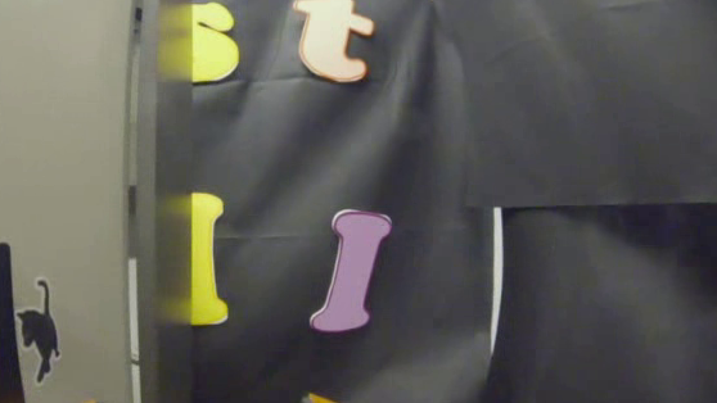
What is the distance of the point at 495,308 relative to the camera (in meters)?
0.969

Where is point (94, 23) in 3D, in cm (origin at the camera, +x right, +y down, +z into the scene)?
(-16.0, -14.6, 21.5)

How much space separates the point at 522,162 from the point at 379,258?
0.393m

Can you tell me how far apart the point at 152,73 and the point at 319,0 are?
0.811 meters

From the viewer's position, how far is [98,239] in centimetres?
22.3

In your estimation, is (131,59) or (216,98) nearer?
(131,59)

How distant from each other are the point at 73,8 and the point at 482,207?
2.817 ft

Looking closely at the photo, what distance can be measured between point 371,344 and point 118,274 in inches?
28.94

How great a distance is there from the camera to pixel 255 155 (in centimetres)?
85.1

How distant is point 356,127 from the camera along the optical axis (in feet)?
3.043

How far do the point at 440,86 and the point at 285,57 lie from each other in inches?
15.27

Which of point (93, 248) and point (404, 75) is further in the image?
point (404, 75)

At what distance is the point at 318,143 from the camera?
35.31 inches

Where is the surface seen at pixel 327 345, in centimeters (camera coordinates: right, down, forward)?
(-5.3, 35.5, 86.2)

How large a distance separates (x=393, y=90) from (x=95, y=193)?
0.841 m

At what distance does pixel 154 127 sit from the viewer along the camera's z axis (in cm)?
28.2

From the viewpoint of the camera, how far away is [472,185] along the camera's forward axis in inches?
37.12

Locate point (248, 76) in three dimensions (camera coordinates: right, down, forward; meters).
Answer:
(-0.223, -0.321, 0.868)

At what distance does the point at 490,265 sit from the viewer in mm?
980

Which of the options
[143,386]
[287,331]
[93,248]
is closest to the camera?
[93,248]

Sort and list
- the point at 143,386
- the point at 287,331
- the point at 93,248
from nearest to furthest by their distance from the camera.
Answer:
the point at 93,248 → the point at 143,386 → the point at 287,331

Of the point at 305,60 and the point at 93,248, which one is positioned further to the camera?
the point at 305,60

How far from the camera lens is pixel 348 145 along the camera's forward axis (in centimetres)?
91.7
